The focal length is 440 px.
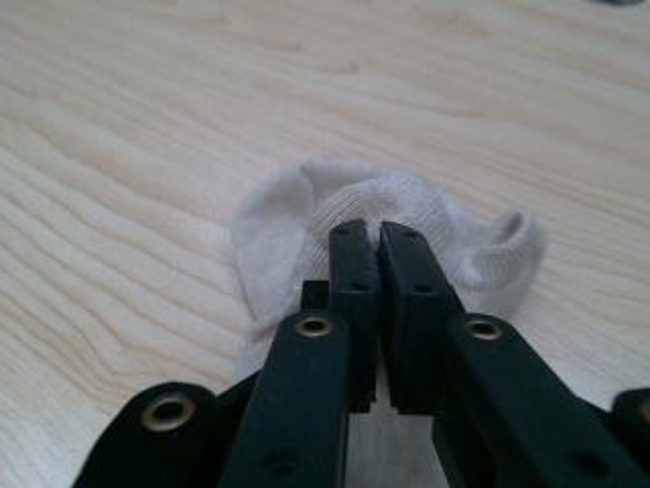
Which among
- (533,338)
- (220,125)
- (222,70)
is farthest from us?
(222,70)

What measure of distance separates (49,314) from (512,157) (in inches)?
7.29

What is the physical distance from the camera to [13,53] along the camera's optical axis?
0.225 meters

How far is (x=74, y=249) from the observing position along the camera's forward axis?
0.163 metres

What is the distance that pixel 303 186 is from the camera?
17.1 centimetres

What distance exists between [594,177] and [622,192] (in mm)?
12

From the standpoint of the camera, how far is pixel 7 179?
18.1 centimetres

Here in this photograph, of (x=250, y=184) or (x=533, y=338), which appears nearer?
(x=533, y=338)

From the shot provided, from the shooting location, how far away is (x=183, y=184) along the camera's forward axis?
0.585 ft

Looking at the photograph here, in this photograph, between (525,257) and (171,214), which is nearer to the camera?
(525,257)

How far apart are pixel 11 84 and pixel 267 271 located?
0.168m

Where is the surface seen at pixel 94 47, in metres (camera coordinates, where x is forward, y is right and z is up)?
(0.228, -0.118, 0.100)

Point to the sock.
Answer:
(313, 218)

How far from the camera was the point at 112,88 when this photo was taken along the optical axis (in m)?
0.210

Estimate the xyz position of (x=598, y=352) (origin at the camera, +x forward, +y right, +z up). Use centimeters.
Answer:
(13.9, 8.8, -3.5)

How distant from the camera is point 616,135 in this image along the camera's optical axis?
0.191 m

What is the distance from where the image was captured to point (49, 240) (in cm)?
16.5

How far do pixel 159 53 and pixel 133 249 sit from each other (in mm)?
117
